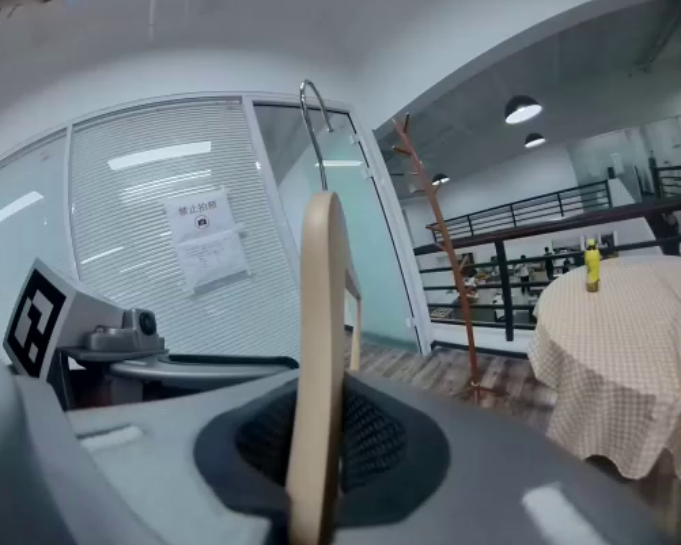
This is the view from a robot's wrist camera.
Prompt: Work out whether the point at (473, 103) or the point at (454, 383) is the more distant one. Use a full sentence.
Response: In this photo, of the point at (473, 103) and the point at (454, 383), the more distant one is the point at (473, 103).

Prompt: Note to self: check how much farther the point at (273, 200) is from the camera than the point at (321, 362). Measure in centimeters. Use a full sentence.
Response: Seen from the camera, the point at (273, 200) lies further off than the point at (321, 362) by about 110.1 centimeters.

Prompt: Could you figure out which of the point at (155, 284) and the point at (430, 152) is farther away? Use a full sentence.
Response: Of the two, the point at (155, 284) and the point at (430, 152), the farther is the point at (430, 152).

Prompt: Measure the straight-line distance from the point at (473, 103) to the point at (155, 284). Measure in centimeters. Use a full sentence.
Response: Going straight from the point at (473, 103) to the point at (155, 284) covers 640.8 centimeters.

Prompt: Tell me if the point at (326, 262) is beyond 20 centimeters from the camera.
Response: No.

